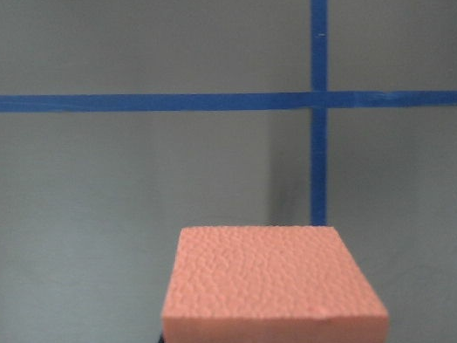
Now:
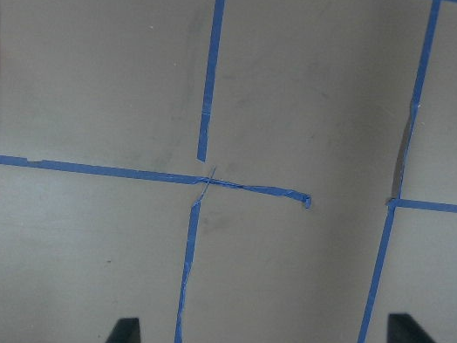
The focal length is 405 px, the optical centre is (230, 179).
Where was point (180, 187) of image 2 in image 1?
out of view
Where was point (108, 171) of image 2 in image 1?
out of view
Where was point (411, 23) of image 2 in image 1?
out of view
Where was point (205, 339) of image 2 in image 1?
out of view
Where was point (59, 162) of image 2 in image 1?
out of view
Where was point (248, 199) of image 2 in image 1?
out of view
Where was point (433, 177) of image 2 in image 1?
out of view
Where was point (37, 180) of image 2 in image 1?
out of view
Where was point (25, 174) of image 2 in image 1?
out of view
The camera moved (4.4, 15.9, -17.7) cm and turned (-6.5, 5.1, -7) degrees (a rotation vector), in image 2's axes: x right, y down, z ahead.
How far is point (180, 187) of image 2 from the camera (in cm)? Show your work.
Same point in image 1: out of view, so can't triangulate
Estimated depth ≈ 46.7 cm
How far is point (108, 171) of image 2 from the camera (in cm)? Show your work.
Same point in image 1: out of view, so can't triangulate
Estimated depth ≈ 45.6 cm
